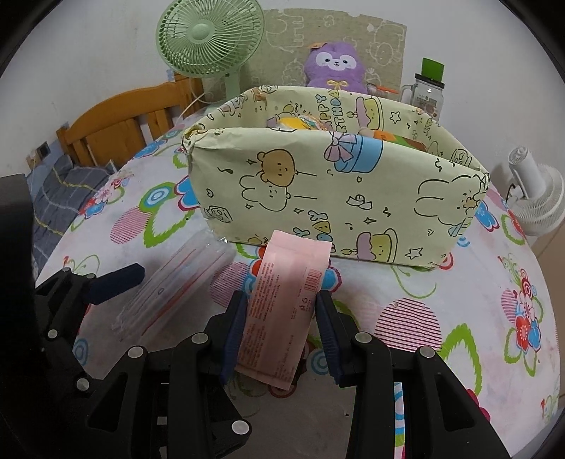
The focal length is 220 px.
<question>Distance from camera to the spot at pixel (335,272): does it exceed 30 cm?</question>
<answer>no</answer>
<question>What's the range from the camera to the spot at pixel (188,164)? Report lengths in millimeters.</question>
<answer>116 mm</answer>
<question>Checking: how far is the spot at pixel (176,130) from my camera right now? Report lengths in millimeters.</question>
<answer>389 mm</answer>
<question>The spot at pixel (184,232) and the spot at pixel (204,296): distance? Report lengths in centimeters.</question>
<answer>7.4 cm</answer>
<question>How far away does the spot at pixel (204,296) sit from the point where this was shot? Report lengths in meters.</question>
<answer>0.150 m</answer>
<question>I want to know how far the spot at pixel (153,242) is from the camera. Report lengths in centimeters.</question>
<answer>18.7 cm</answer>
